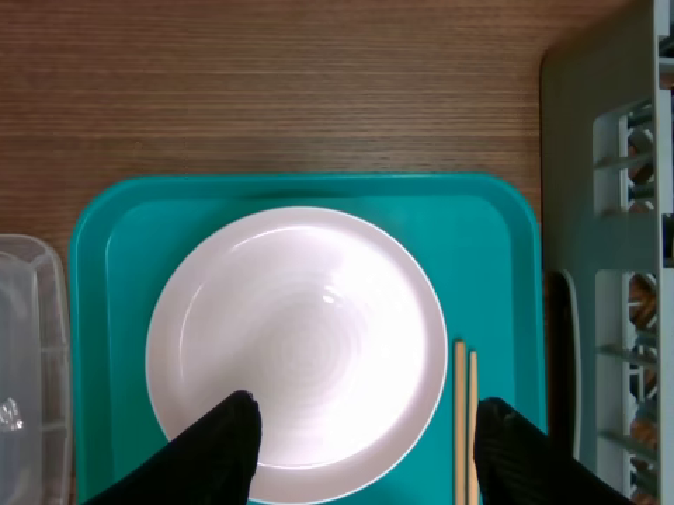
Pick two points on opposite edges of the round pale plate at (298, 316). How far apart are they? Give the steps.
True span ≈ 18.4 cm
Edges: (181, 265), (418, 438)
Span in pixels = √((418 − 181)² + (438 − 265)²) = 293 px
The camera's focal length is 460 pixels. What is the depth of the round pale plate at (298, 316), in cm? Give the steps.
Distance from the camera = focal length × true span ÷ span in pixels = 460 × 18.4 ÷ 293 = 28.9 cm
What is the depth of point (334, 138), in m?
0.311
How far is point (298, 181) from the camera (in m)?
0.294
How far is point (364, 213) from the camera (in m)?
0.311
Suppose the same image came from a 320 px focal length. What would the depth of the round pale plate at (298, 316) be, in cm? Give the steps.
Distance from the camera = focal length × true span ÷ span in pixels = 320 × 18.4 ÷ 293 = 20.1 cm
